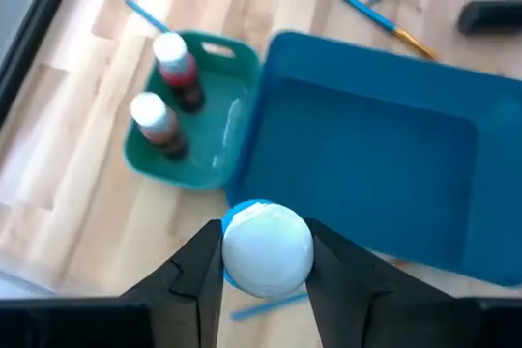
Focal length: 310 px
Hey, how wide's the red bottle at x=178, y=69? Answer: About 3.1 cm.
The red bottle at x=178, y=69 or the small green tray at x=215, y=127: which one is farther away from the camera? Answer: The small green tray.
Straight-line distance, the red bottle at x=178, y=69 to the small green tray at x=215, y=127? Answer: About 9.3 cm.
